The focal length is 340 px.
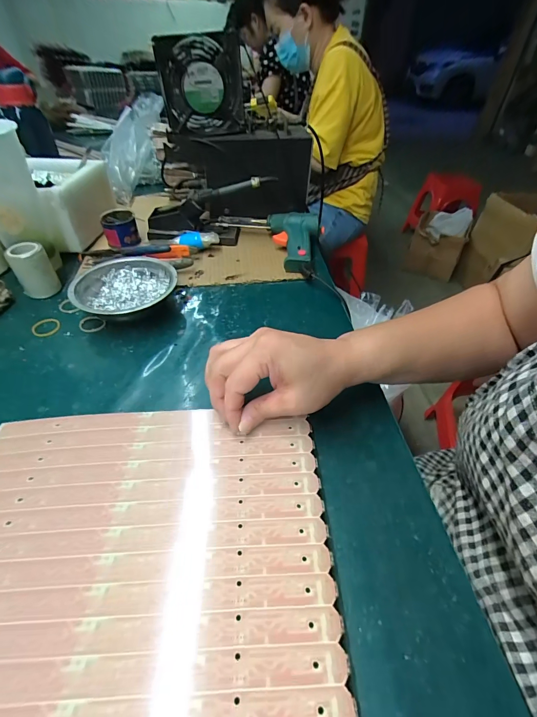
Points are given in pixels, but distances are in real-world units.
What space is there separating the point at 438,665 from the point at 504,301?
301mm

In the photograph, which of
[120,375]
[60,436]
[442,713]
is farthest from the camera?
[120,375]

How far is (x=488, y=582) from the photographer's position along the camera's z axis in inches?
8.69

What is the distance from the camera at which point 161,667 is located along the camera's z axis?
18.3cm

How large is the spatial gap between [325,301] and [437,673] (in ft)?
1.233

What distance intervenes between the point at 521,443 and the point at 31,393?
0.407 metres

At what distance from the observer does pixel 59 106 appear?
46.18 inches

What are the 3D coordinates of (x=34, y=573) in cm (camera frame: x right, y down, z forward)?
(-15.2, 14.0, 21.9)

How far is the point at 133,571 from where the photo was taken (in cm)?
21.7

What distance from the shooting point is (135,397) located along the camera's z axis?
0.341 metres

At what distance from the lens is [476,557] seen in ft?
0.772

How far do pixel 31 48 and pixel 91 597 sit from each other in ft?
8.554

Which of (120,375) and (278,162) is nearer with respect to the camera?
(120,375)

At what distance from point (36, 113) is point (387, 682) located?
914mm

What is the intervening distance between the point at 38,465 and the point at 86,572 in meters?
0.106

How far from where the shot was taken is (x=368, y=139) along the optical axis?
1109 millimetres

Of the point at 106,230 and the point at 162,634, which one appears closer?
the point at 162,634

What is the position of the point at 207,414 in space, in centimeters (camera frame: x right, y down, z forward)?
(-5.6, 5.1, 31.0)

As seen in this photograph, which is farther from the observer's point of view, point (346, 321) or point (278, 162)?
point (278, 162)

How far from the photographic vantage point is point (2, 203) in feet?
1.422

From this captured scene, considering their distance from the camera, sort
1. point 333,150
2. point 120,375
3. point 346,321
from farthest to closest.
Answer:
point 333,150 → point 346,321 → point 120,375

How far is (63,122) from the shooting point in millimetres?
1129

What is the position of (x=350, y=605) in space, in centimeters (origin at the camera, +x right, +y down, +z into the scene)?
(5.3, 15.9, 21.7)
